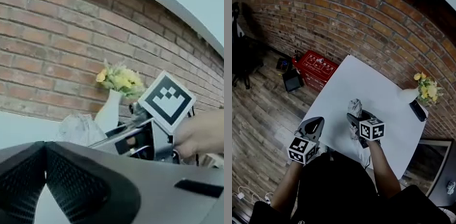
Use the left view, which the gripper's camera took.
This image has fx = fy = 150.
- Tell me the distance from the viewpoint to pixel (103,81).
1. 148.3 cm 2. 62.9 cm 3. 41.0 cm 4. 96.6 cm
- 2. 62.9 cm
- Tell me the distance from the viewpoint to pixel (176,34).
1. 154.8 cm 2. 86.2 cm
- 2. 86.2 cm
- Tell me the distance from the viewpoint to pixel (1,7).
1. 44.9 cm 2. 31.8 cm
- 2. 31.8 cm
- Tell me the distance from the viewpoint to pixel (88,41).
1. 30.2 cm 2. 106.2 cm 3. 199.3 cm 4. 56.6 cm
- 4. 56.6 cm
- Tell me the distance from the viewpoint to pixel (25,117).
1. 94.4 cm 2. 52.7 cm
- 2. 52.7 cm
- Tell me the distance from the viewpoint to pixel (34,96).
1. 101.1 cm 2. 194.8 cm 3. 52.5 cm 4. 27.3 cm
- 3. 52.5 cm
